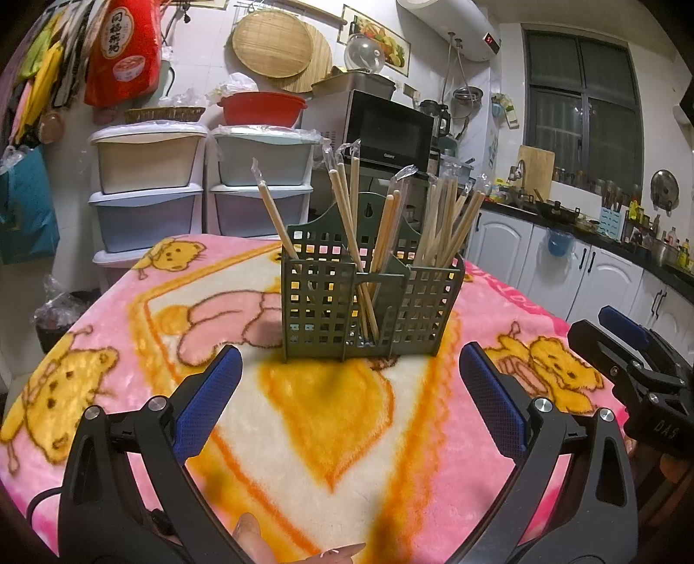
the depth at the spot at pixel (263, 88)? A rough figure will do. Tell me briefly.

Around 86 centimeters.

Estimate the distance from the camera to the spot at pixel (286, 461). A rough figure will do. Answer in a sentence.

Its depth is about 15 centimeters.

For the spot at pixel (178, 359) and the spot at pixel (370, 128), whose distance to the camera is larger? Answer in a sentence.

The spot at pixel (370, 128) is the more distant one.

